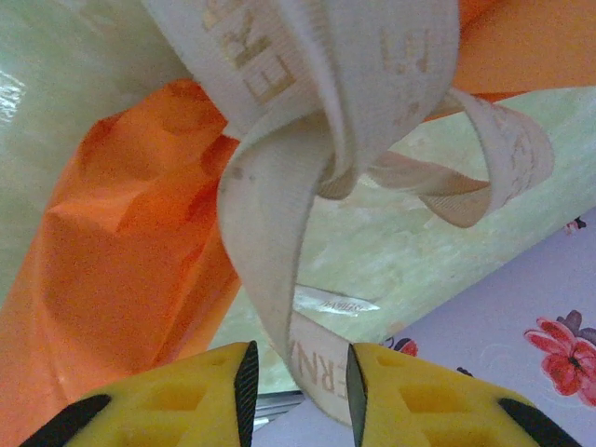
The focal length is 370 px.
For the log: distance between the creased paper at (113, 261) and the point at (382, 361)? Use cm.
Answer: 6.6cm
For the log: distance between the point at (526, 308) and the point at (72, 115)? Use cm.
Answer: 56.3cm
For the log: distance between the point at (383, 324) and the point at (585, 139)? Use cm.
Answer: 28.3cm
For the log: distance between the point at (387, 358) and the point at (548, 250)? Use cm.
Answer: 53.6cm
